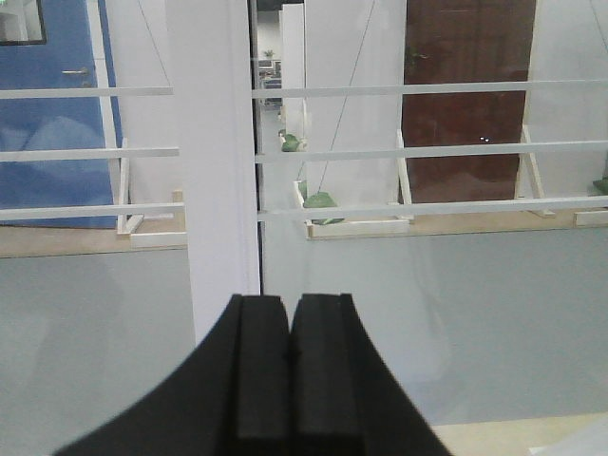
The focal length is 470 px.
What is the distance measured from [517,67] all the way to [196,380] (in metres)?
0.544

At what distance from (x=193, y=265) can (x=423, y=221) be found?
273mm

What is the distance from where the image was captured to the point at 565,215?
567 millimetres

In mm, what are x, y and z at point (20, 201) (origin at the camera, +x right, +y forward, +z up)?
(-317, 550, 8)

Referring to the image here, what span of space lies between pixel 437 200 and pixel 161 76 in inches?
13.80

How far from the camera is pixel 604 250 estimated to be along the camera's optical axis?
51.6cm

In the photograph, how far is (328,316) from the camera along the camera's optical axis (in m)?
0.100

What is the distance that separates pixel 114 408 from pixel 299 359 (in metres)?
0.651

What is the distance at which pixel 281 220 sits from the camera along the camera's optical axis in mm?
585

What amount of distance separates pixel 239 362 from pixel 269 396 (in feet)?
0.034

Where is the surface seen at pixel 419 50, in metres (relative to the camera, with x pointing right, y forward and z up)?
(0.130, 0.483, 0.163)

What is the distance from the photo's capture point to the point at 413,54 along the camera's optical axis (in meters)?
0.497

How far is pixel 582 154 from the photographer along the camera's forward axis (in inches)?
21.22

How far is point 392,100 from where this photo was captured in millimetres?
523

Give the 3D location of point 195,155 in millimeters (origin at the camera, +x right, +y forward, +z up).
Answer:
(-103, 494, 57)

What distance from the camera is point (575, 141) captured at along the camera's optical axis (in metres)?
0.536

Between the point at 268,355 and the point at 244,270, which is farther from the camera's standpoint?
the point at 244,270

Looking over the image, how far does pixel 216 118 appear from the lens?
48.4 cm

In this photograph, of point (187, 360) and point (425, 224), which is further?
point (425, 224)

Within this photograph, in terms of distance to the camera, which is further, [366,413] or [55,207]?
[55,207]

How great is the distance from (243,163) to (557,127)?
35.2cm
